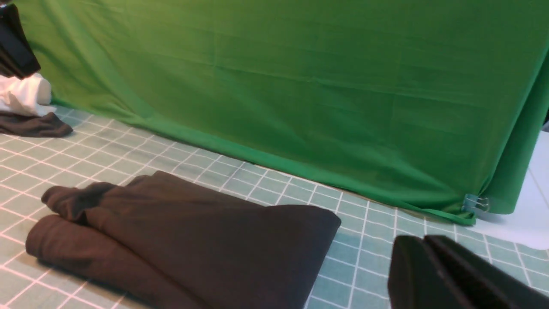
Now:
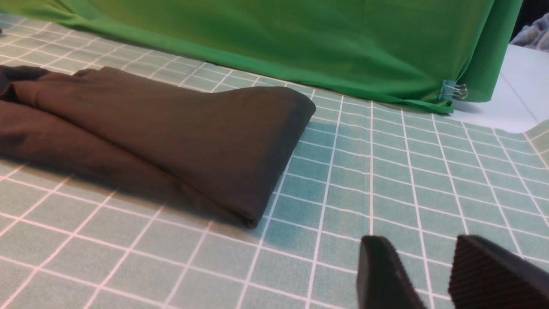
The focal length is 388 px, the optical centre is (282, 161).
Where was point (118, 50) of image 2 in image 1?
[169, 150]
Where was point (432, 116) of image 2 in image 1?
[454, 227]
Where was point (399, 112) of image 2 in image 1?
[422, 222]
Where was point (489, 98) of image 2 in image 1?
[512, 210]
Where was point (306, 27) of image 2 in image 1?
[335, 138]
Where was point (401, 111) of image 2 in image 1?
[424, 221]
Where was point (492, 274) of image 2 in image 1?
on the gripper
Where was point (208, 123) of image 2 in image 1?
[243, 244]
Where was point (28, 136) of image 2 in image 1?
[94, 262]
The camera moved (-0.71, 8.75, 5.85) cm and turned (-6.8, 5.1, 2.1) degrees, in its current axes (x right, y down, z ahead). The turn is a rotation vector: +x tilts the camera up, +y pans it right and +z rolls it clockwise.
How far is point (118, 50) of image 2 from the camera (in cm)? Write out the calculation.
In image 1: (169, 150)
Lens distortion: small
Corrected for the turn = (169, 150) rotated by (6.8, -5.1, -2.1) degrees = (128, 107)
Parallax in y = 107 − 50 = 57 px
Pixels from centre = 107 − 161 = -54 px
Depth = (focal length × move down − pixels from centre × move ahead) ÷ parallax = (388 × 8.75 − (-54) × 5.85) ÷ 57 = (3395 − (-315.9)) ÷ 57 = 3710.9 ÷ 57 = 65.1 cm
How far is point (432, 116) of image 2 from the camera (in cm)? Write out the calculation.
In image 1: (454, 227)
Lens distortion: small
Corrected for the turn = (454, 227) rotated by (6.8, -5.1, -2.1) degrees = (414, 173)
Parallax in y = 173 − 116 = 57 px
Pixels from centre = 173 − 161 = 12 px
Depth = (focal length × move down − pixels from centre × move ahead) ÷ parallax = (388 × 8.75 − 12 × 5.85) ÷ 57 = (3395 − 70.2) ÷ 57 = 3324.8 ÷ 57 = 58.3 cm
